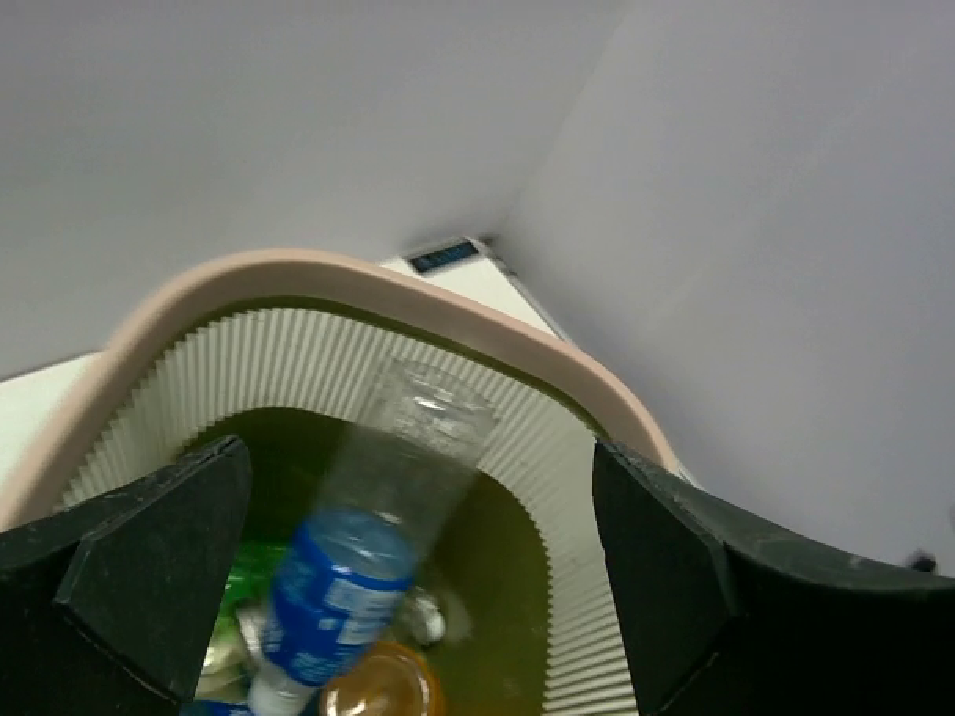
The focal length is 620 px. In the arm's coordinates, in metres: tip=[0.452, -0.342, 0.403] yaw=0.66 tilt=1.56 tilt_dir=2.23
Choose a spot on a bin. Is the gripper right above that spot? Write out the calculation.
Bin: at (261, 346)
Going straight down, the gripper lands at: (285, 667)
Offset right in the picture: about -0.046 m
Offset up in the picture: about 0.119 m
Picture right, in the arm's axes = (cos(yaw), sin(yaw)) = (cos(0.66), sin(0.66)) = (0.790, 0.613)
Picture up, in the arm's axes = (-sin(yaw), cos(yaw)) = (-0.613, 0.790)
Move = offset right * picture right + offset up * picture up = -0.046 * (0.790, 0.613) + 0.119 * (-0.613, 0.790) = (-0.109, 0.066) m
Target = tip + move = (0.452, -0.342) + (-0.109, 0.066) = (0.343, -0.276) m
Length of the move = sqrt((-0.109)^2 + 0.066^2) = 0.127 m
Lined up (within 0.02 m)? 0.127 >= 0.02, so no
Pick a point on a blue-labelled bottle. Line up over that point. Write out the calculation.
Blue-labelled bottle: at (401, 471)
Going straight down, the gripper lands at: (285, 667)
Offset right in the picture: about 0.038 m
Offset up in the picture: about 0.088 m
Picture right, in the arm's axes = (cos(yaw), sin(yaw)) = (cos(0.66), sin(0.66)) = (0.790, 0.613)
Picture up, in the arm's axes = (-sin(yaw), cos(yaw)) = (-0.613, 0.790)
Move = offset right * picture right + offset up * picture up = 0.038 * (0.790, 0.613) + 0.088 * (-0.613, 0.790) = (-0.024, 0.093) m
Target = tip + move = (0.452, -0.342) + (-0.024, 0.093) = (0.428, -0.249) m
Length of the move = sqrt((-0.024)^2 + 0.093^2) = 0.096 m
Lined up already (within 0.02 m)? 0.096 >= 0.02, so no
